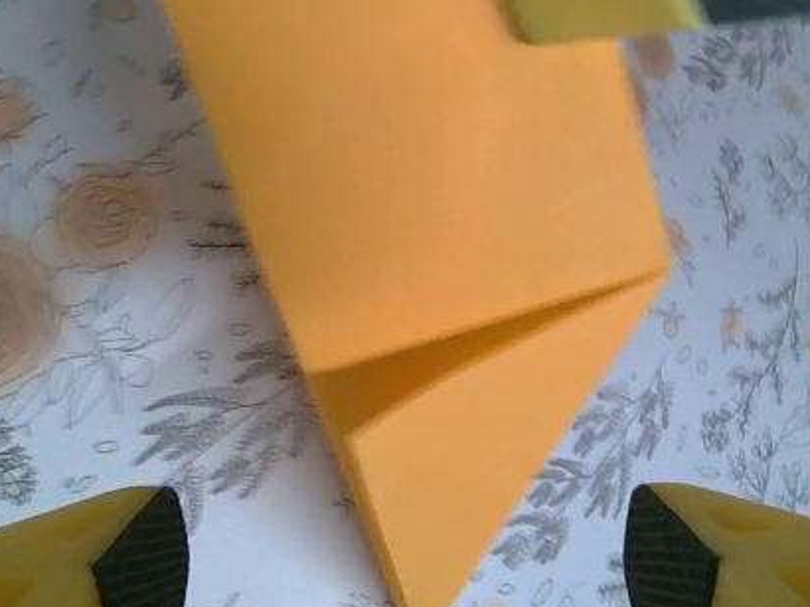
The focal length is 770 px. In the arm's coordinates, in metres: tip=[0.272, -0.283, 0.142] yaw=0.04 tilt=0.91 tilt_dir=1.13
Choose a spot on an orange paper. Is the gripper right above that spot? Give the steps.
Orange paper: at (445, 182)
Spot straight below the gripper: (152, 512)
Gap right in the picture: about 0.043 m
Gap up in the picture: about 0.072 m
Picture right, in the arm's axes = (cos(yaw), sin(yaw)) = (cos(0.04), sin(0.04)) = (0.999, 0.040)
Picture up, in the arm's axes = (-sin(yaw), cos(yaw)) = (-0.040, 0.999)
Move = gap right * picture right + gap up * picture up = 0.043 * (0.999, 0.040) + 0.072 * (-0.040, 0.999) = (0.040, 0.074) m
New position = tip + move = (0.272, -0.283) + (0.040, 0.074) = (0.312, -0.209) m
Length of the move = sqrt(0.040^2 + 0.074^2) = 0.084 m
Lined up (within 0.02 m)? 0.084 >= 0.02, so no
